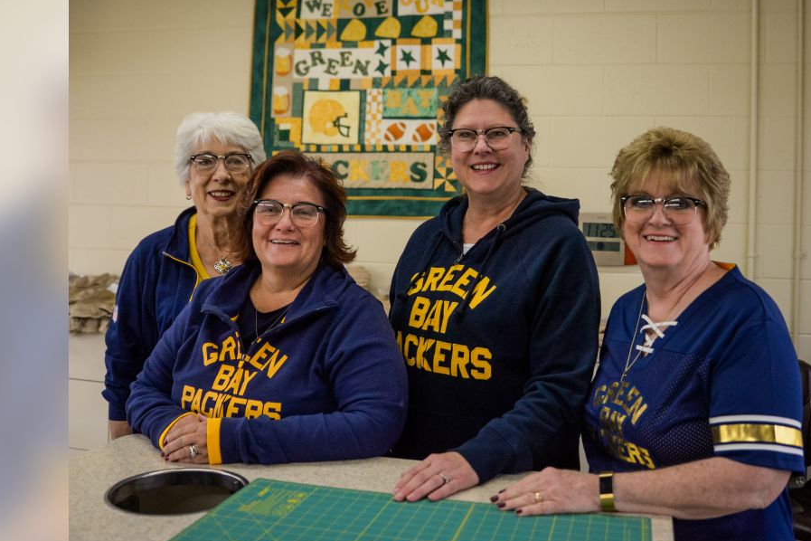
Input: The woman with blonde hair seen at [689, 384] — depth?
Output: 134cm
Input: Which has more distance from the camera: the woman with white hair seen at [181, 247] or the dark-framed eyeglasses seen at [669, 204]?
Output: The woman with white hair
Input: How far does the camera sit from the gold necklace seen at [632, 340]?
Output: 147cm
